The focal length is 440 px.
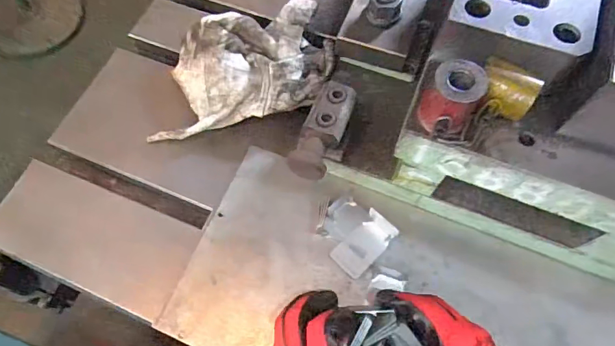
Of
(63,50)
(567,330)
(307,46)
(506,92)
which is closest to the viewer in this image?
(506,92)

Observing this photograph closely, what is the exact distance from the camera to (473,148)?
36.7 centimetres

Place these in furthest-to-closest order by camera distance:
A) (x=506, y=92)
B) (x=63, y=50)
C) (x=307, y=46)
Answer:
(x=63, y=50)
(x=307, y=46)
(x=506, y=92)

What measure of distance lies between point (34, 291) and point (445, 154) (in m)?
0.476

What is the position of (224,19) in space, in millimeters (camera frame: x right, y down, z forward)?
(-97, -179, 511)

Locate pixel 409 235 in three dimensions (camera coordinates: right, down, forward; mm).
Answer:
(104, 65, 462)

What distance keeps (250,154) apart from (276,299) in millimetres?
161

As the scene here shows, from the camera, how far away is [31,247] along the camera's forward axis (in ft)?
1.435

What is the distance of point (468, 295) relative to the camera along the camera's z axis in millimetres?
439

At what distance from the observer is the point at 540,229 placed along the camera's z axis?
44.1 cm

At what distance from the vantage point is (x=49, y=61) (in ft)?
5.527

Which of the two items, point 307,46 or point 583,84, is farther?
point 307,46

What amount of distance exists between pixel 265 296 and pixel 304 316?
7.8 centimetres

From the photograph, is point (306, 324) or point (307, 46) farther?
point (307, 46)

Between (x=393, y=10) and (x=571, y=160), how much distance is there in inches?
9.10

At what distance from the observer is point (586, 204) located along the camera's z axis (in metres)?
0.366

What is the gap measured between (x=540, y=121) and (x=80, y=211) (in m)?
0.459

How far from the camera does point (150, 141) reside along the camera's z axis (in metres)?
0.489

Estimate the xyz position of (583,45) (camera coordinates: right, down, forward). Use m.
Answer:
(0.211, -0.098, 0.352)

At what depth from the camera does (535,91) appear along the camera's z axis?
0.346 metres

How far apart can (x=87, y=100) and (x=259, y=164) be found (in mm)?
228

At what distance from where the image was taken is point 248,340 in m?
0.420

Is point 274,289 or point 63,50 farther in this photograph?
point 63,50
